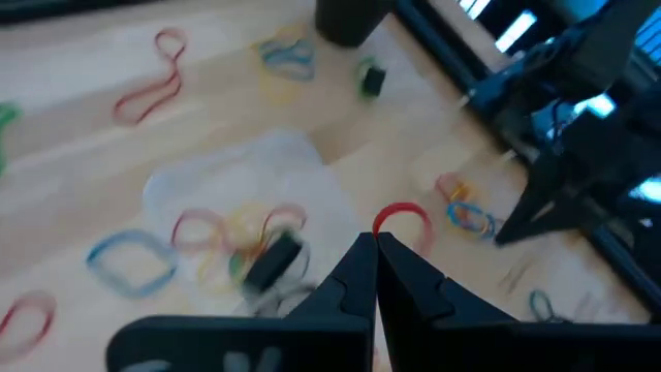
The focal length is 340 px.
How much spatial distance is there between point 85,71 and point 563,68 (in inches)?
21.01

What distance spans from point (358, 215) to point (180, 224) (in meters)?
0.184

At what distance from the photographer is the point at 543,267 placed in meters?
0.434

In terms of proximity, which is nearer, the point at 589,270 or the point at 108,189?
the point at 108,189

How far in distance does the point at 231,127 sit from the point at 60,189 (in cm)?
16.5

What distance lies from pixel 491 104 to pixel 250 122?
35.7cm

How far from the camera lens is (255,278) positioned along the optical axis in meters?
0.291

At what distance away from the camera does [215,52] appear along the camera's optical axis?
40.4 cm

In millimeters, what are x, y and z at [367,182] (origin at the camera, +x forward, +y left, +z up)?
(400, -40, 9)

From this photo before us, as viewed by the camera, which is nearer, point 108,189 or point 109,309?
point 109,309

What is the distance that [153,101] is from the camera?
0.352m

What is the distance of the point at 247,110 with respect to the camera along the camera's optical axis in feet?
1.266

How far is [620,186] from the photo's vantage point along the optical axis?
0.264m

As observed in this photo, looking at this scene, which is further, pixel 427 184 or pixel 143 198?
pixel 427 184

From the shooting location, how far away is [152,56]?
1.225 feet

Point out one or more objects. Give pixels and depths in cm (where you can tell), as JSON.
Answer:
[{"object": "bin", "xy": [248, 171], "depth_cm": 35.5}, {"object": "red rubber band", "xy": [401, 215]}]

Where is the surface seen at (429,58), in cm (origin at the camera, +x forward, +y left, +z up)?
(53.2, -15.3, 21.0)

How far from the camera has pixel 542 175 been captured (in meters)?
0.295
